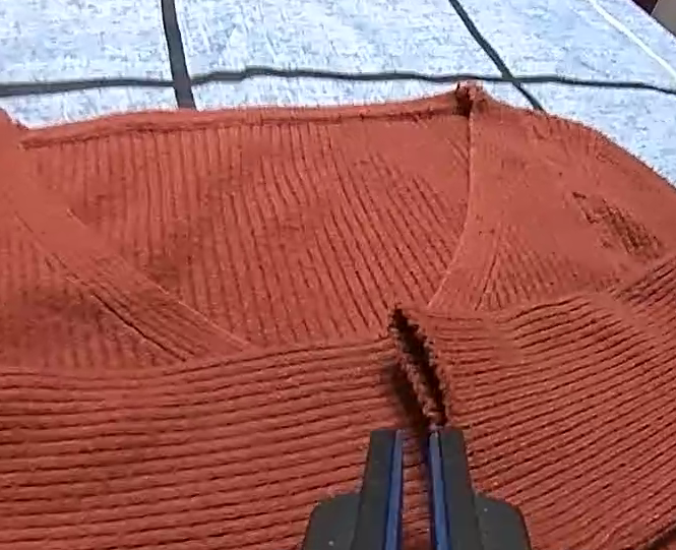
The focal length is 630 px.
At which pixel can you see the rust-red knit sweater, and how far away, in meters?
(34,430), 0.124 meters

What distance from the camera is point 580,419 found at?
0.498 feet

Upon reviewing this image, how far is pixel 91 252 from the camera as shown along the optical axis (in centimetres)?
16.2

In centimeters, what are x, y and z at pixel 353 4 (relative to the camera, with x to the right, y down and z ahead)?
(0.5, -14.1, 30.5)

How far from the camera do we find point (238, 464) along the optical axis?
133mm

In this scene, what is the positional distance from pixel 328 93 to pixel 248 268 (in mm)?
103

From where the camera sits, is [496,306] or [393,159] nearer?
[496,306]

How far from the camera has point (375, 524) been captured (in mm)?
88

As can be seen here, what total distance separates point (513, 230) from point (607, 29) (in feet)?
0.877

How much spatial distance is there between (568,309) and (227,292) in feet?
0.324

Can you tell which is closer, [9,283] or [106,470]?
[106,470]

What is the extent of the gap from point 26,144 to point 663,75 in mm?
371

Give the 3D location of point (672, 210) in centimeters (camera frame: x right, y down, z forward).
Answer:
(14.3, -2.8, 24.1)

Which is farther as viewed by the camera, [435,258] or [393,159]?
[393,159]

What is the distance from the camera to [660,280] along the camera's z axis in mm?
192

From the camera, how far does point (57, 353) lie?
14.2 cm

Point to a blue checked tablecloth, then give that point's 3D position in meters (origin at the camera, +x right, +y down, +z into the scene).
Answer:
(34,13), at (-0.140, -0.117, 0.242)

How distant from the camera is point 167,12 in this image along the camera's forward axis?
0.262 metres

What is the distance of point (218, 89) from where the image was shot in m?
0.232
